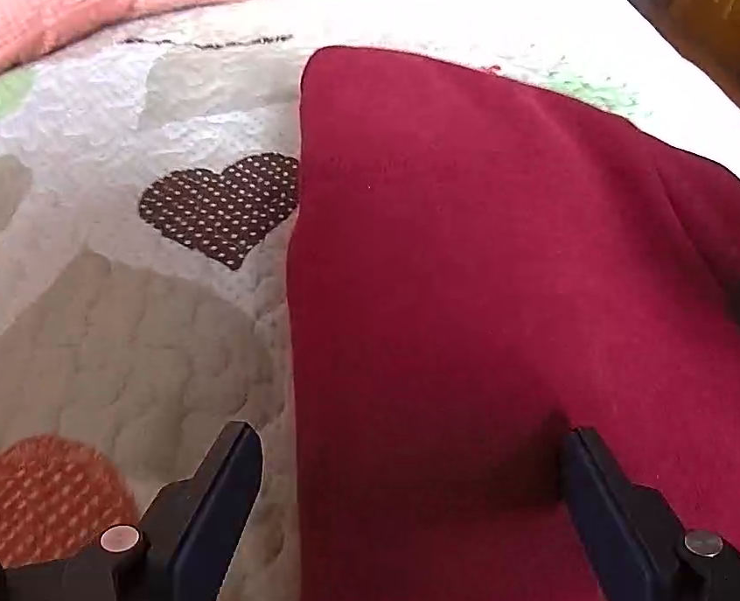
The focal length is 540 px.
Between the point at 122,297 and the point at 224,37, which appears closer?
the point at 122,297

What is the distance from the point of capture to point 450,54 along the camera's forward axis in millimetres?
334

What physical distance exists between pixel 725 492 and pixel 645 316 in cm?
5.8

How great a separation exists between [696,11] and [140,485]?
301.3 cm

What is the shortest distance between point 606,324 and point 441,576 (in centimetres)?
8.3

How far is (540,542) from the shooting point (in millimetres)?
110

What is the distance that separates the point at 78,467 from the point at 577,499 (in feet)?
0.454

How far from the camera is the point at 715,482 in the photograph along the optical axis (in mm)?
120

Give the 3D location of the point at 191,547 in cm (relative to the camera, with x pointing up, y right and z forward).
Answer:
(-3.9, -2.9, 7.6)

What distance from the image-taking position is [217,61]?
297 millimetres

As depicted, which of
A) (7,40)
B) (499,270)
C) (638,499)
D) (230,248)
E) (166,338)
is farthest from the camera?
(7,40)

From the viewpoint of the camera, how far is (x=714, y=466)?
0.403ft

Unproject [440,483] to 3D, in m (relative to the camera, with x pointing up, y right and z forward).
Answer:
(-0.042, 0.016, 0.119)

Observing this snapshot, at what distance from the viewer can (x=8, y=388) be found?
16.1 centimetres

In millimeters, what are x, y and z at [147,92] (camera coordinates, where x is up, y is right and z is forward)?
(118, -129, 274)

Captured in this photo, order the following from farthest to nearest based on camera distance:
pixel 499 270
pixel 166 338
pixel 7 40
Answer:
pixel 7 40 → pixel 166 338 → pixel 499 270

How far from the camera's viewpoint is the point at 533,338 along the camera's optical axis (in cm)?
13.6

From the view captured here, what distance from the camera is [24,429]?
0.151 meters

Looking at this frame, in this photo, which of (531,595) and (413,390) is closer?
(531,595)

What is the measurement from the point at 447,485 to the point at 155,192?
0.180 m

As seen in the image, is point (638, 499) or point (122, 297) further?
point (122, 297)

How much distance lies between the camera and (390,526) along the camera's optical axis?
0.116m

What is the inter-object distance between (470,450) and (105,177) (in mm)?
210
